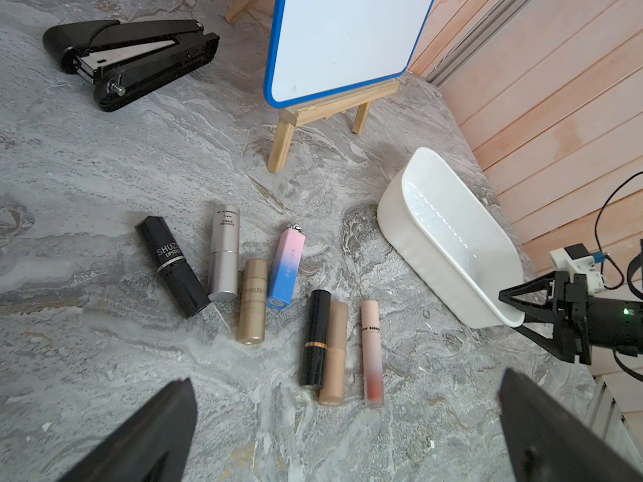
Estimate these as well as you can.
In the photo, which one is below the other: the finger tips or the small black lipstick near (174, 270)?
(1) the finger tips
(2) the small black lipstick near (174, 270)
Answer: 1
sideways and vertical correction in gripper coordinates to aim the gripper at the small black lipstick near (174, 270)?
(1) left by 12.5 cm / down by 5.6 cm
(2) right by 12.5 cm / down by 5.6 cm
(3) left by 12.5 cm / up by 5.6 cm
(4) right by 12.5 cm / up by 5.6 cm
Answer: 1
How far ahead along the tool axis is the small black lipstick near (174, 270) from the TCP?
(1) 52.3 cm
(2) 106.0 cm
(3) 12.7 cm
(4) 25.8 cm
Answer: 3
